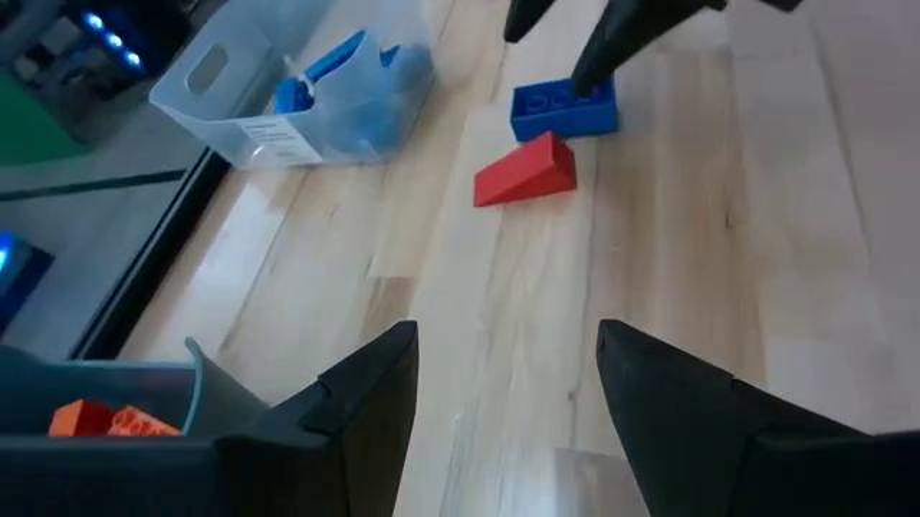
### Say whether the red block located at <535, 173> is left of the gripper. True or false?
false

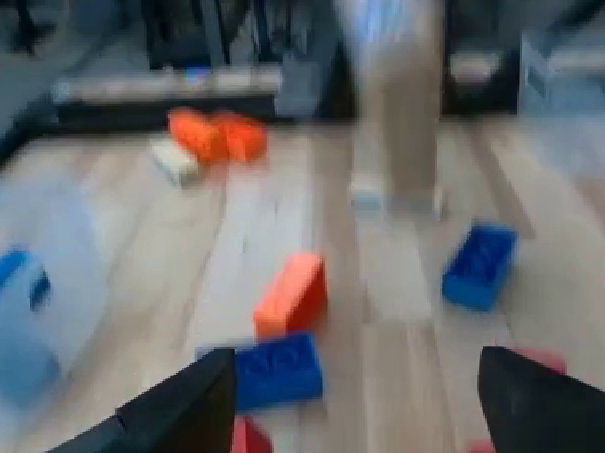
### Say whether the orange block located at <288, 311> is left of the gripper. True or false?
true

